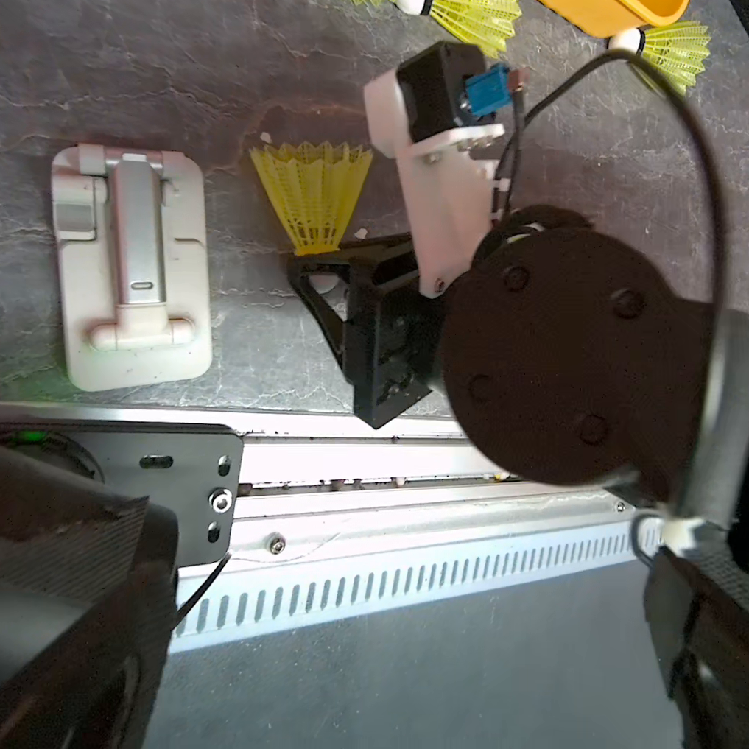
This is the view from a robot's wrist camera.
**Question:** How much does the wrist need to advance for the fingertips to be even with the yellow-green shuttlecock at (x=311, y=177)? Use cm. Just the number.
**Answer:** 21.0

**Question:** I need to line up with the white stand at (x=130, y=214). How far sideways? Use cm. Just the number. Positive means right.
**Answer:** -13.2

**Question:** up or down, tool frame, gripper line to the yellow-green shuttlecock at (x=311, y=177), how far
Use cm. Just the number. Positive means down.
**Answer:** -2.3

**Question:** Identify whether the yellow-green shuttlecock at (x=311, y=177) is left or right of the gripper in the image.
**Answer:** left

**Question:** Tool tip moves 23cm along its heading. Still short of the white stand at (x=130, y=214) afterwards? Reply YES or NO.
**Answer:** NO.

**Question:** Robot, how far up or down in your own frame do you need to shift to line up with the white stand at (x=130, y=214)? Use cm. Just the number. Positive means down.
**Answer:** -1.8

